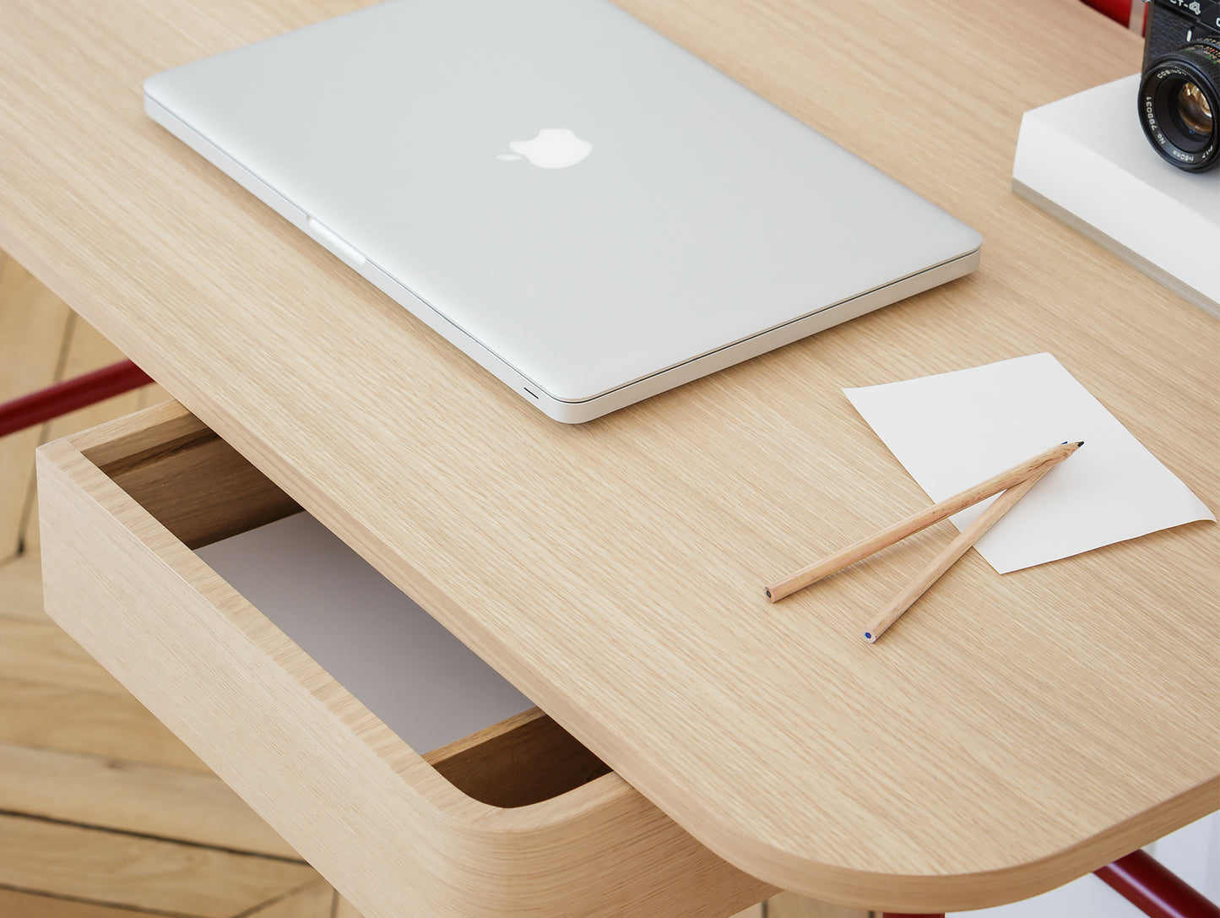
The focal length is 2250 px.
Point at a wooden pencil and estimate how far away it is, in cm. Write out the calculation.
Location: (919, 521)
Edge pixels: (767, 594), (1082, 441)
Size in pixels = √((1082 - 767)² + (594 - 441)²) = 350 px
Actual size ≈ 15.1 cm
Distance from the camera = focal length × actual size / size in pixels = 2250 × 15.1 / 350 = 97.1 cm
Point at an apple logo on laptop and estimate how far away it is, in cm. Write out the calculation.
Location: (550, 149)
Edge pixels: (496, 158), (592, 145)
Size in pixels = √((592 - 496)² + (158 - 145)²) = 97 px
Actual size ≈ 4.8 cm
Distance from the camera = focal length × actual size / size in pixels = 2250 × 4.8 / 97 = 111.3 cm
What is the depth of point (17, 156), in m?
1.146
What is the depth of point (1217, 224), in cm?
108.3
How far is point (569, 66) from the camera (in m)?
1.180
